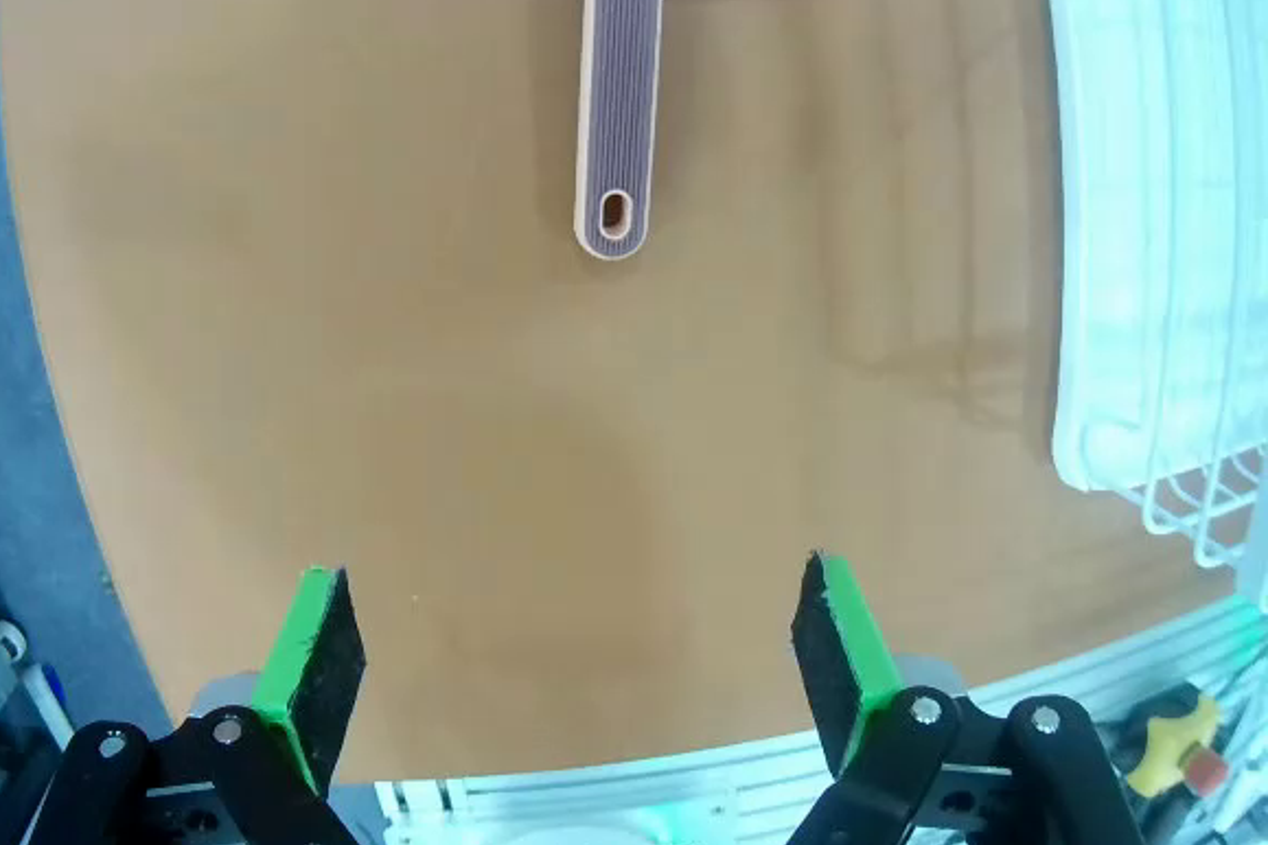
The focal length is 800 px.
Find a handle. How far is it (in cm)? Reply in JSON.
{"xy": [623, 16], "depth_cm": 23.6}
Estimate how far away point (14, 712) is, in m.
1.299
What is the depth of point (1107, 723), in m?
0.519
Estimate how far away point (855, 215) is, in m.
0.282
